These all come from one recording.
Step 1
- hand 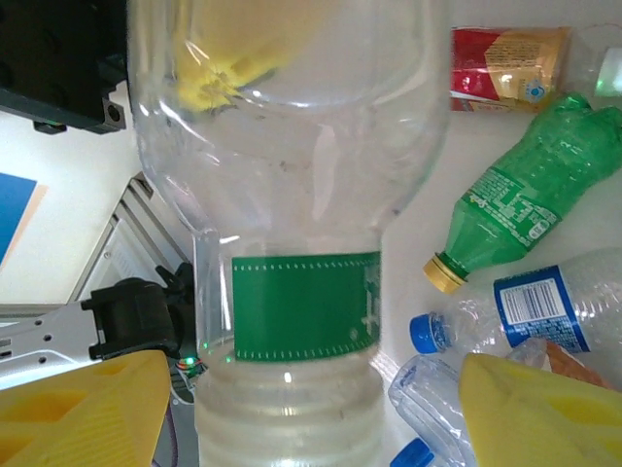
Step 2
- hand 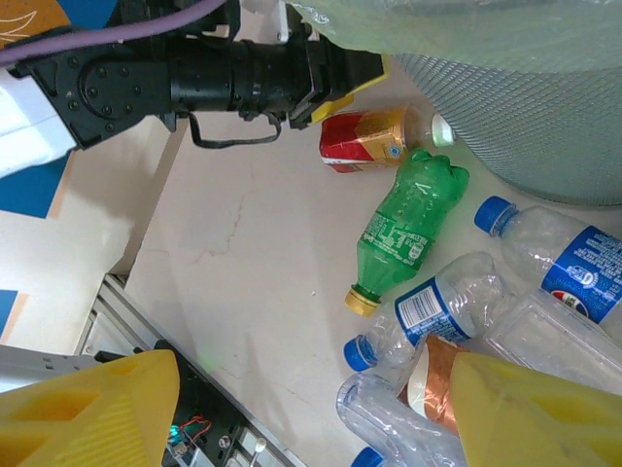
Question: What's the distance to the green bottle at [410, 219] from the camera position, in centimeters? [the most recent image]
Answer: 32.9

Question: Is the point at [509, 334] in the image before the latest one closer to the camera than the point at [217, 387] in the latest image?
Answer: Yes.

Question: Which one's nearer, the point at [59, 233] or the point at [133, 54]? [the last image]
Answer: point at [133, 54]

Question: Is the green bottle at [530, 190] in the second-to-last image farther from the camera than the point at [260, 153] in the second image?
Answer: No.

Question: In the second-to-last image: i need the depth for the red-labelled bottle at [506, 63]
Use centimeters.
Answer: 26.9

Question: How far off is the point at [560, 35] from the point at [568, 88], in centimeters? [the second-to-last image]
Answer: 3.5

